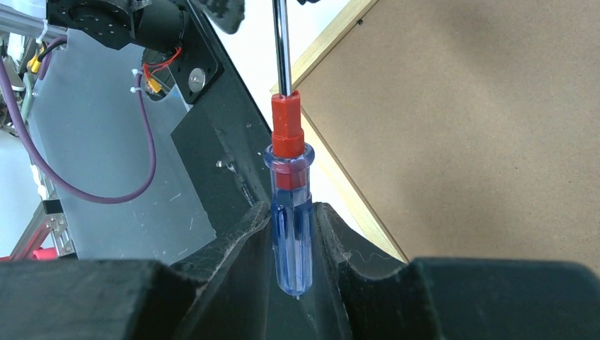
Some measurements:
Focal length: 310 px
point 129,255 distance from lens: 18.9 inches
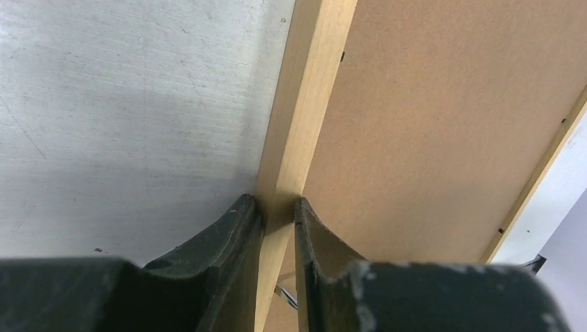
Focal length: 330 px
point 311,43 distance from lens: 4.5 inches
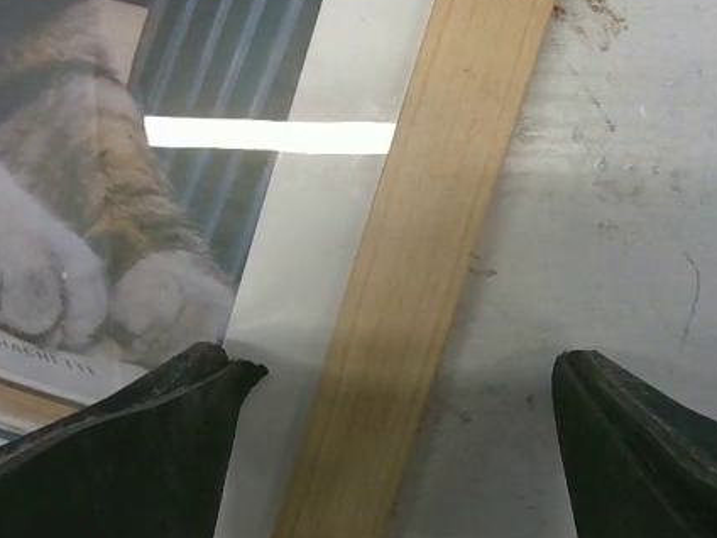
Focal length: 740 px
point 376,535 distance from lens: 6.2 inches
